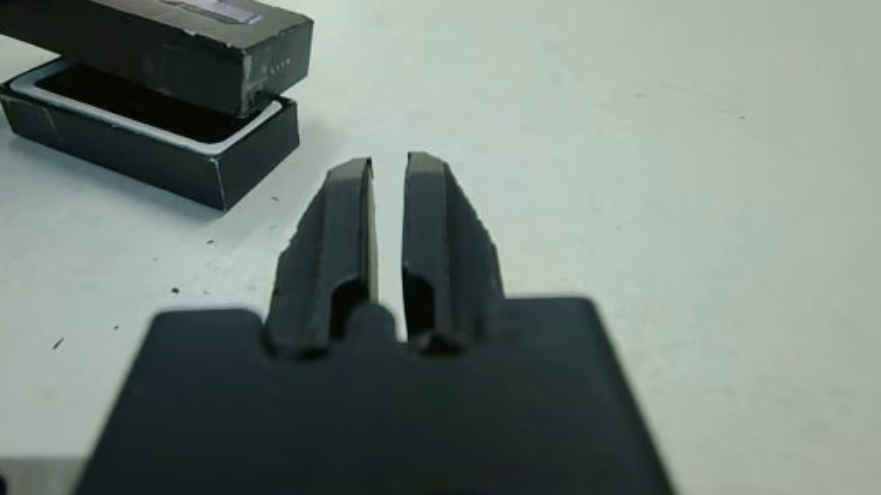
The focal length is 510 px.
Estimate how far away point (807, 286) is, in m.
0.161
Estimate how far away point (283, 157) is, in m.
0.198
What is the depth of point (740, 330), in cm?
14.7
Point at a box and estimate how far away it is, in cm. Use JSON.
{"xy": [200, 153], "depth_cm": 16.5}
